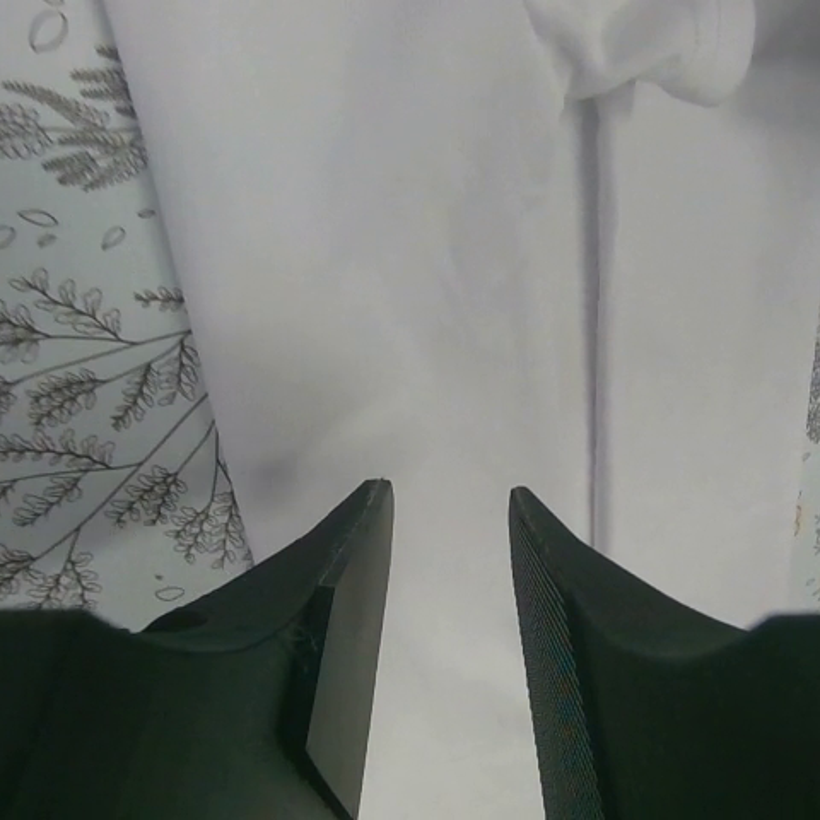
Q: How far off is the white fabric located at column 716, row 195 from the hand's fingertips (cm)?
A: It's 15 centimeters.
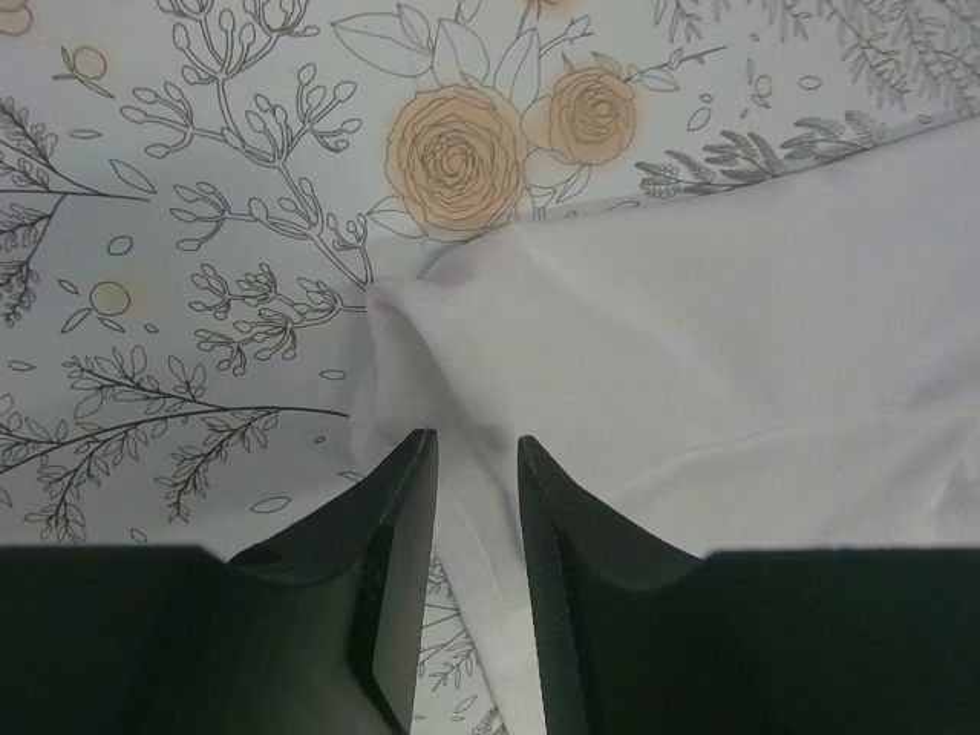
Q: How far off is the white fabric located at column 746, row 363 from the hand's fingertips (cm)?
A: It's 10 centimeters.
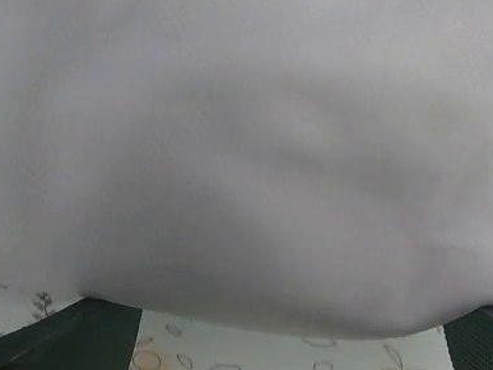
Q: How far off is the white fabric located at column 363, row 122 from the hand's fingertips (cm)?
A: It's 5 centimeters.
